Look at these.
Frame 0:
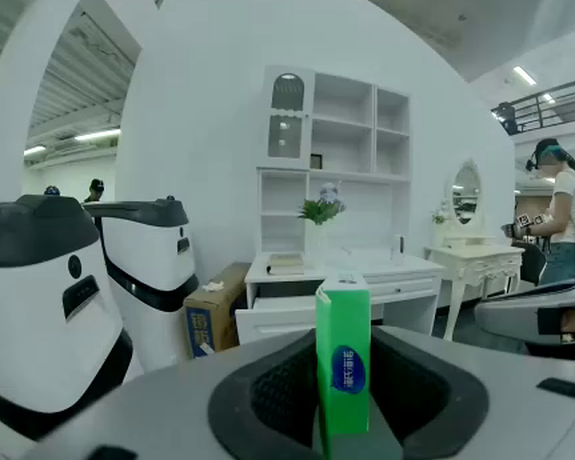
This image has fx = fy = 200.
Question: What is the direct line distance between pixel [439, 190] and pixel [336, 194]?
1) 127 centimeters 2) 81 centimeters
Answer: 1

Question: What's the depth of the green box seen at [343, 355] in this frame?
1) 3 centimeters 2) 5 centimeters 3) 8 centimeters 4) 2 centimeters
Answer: 3

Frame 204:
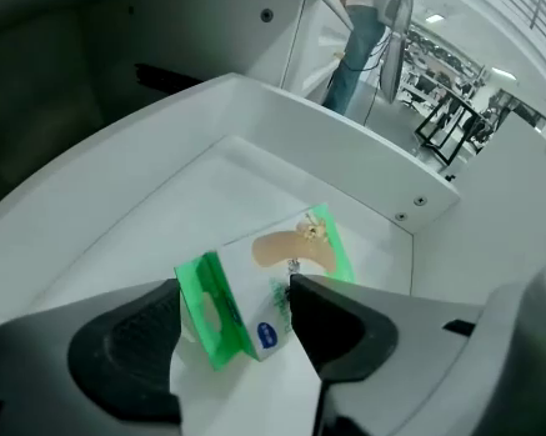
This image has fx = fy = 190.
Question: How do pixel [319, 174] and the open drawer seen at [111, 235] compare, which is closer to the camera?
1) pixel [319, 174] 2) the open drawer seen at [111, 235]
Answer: 2

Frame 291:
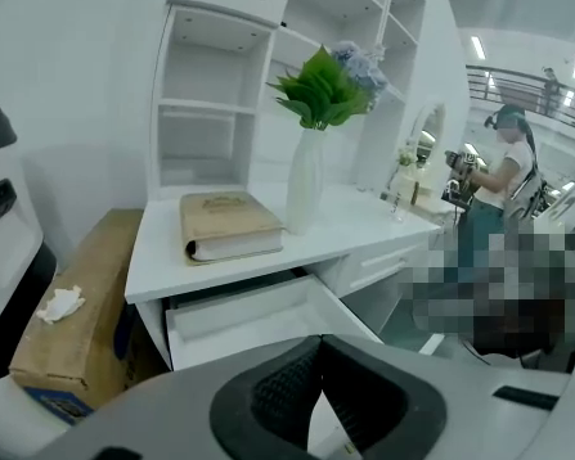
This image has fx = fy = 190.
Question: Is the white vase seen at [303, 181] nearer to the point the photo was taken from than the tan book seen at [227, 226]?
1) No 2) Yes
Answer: 1

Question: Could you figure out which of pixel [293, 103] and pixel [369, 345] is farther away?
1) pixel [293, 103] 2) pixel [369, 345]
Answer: 1

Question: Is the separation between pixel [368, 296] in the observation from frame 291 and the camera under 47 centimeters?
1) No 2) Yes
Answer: 1

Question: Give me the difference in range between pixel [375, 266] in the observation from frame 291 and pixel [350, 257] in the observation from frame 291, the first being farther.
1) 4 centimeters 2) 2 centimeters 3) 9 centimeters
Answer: 3

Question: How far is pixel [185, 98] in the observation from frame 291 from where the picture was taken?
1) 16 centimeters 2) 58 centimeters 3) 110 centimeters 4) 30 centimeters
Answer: 2

